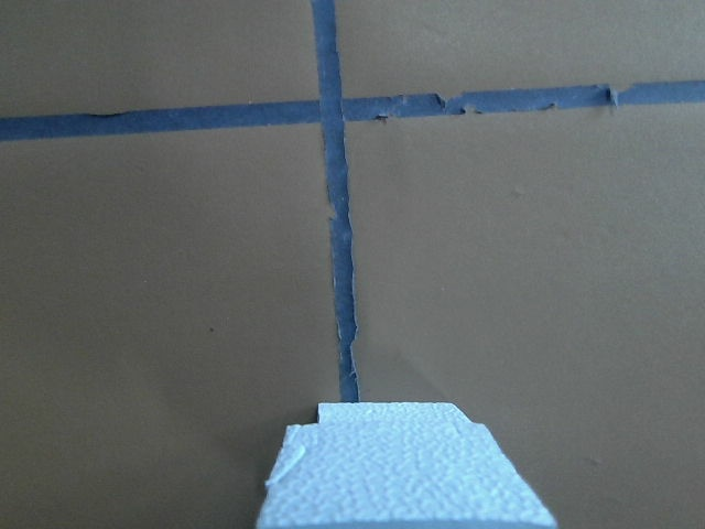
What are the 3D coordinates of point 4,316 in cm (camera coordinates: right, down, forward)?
(-14.9, 2.1, 21.9)

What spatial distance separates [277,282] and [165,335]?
5.3 cm

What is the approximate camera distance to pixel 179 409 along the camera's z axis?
22.3cm

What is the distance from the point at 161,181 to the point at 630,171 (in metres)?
0.210

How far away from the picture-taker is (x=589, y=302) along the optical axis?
0.764ft

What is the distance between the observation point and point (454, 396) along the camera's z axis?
0.752 feet

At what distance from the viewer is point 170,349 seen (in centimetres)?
22.3

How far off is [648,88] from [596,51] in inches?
1.16

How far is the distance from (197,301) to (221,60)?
0.105 metres

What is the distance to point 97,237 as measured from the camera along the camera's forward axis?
220 millimetres

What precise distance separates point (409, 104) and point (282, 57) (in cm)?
5.9

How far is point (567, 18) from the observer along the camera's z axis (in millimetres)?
231

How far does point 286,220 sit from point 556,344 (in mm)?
133

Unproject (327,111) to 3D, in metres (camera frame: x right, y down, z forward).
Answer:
(-0.011, -0.068, 0.225)

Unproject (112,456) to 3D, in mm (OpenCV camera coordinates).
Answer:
(-104, 82, 222)

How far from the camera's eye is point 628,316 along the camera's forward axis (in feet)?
0.767

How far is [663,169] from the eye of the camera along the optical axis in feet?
0.768

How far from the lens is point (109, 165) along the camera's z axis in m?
0.220
